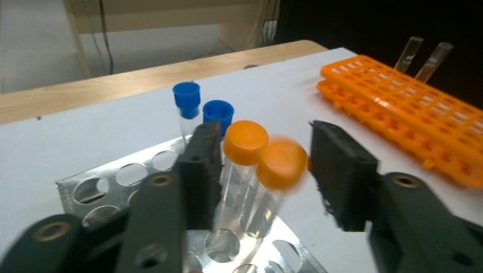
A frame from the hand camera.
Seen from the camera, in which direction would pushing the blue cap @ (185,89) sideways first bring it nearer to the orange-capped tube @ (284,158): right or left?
Right.
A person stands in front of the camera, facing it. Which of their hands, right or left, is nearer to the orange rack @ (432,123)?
Left.
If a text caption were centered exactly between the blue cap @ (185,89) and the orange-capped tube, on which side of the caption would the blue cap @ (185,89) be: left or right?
Left.
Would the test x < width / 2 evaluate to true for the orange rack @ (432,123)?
No.
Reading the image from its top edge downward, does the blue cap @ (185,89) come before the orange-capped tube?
Yes.
